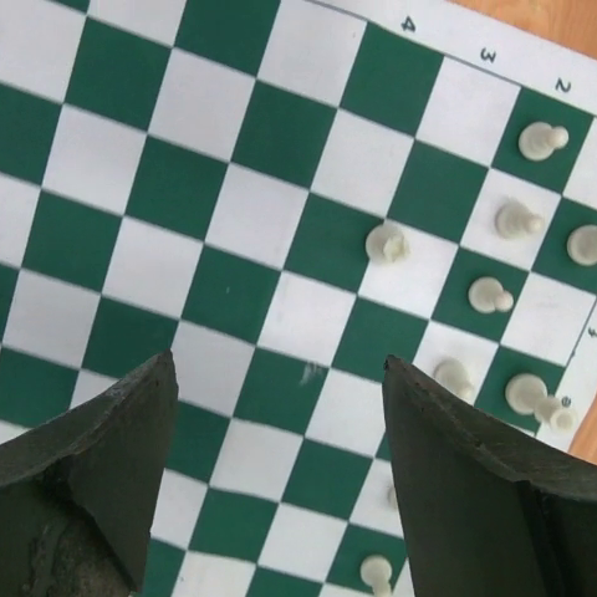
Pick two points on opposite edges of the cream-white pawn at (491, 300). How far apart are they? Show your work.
Actual span ≈ 1.8 cm
Edge pixels: (474, 281), (502, 312)
Apparent span = sqrt((502 - 474)^2 + (312 - 281)^2) = 42 px
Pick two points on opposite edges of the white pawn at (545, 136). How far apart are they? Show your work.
Actual span ≈ 1.9 cm
Edge pixels: (521, 153), (559, 127)
Apparent span = sqrt((559 - 521)^2 + (153 - 127)^2) = 46 px
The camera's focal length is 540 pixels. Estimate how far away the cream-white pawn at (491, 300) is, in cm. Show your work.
Depth = focal length * actual span / apparent span = 540 * 1.8 / 42 = 23.1 cm
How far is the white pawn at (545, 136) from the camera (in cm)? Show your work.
Depth = focal length * actual span / apparent span = 540 * 1.9 / 46 = 22.3 cm
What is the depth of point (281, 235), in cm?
24.2
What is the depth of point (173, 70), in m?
0.226
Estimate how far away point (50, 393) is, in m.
0.251
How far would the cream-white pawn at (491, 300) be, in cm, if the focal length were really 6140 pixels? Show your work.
Depth = focal length * actual span / apparent span = 6140 * 1.8 / 42 = 263.1 cm
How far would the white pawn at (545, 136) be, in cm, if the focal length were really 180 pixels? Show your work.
Depth = focal length * actual span / apparent span = 180 * 1.9 / 46 = 7.4 cm
